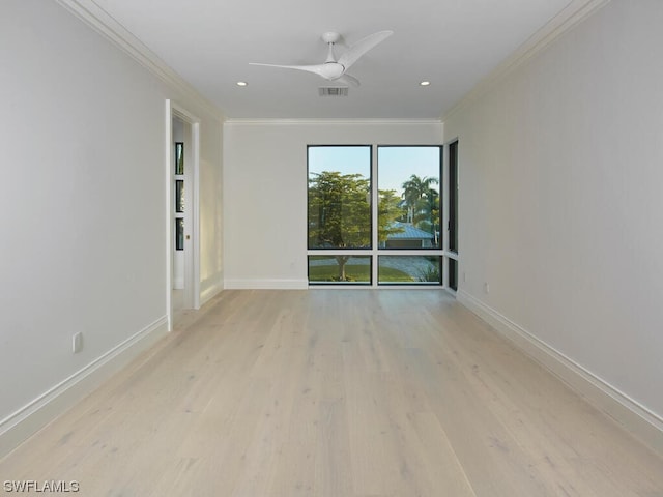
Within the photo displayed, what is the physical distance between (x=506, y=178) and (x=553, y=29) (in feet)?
4.33

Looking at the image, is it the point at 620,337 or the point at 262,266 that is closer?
the point at 620,337

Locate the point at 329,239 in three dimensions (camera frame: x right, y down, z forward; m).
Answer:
(-0.02, -0.14, 6.36)

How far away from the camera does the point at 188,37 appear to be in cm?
318

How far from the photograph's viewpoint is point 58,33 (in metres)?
2.41

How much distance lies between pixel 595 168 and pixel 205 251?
442cm

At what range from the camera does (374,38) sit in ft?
8.84

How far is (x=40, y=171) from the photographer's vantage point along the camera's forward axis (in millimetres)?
2252

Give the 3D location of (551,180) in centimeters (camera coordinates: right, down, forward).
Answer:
(166, -51, 304)

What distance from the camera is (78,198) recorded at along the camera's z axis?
8.55 feet

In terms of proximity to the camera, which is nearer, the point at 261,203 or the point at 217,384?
the point at 217,384

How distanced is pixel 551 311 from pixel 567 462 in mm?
1416

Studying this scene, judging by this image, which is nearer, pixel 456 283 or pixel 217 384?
pixel 217 384

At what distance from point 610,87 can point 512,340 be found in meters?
2.23

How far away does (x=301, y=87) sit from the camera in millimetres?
4430

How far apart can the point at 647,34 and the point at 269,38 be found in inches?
97.1

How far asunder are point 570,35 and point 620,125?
91cm

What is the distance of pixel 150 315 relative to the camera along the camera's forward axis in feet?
12.1

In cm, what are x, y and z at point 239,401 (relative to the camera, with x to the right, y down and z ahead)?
(-57, 95, 252)

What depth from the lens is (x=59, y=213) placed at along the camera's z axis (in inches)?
95.1

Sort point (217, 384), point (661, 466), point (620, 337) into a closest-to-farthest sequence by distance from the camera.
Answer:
1. point (661, 466)
2. point (620, 337)
3. point (217, 384)

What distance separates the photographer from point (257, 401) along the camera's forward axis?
2523mm

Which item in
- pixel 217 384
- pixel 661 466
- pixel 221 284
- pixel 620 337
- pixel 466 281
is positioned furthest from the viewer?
pixel 221 284
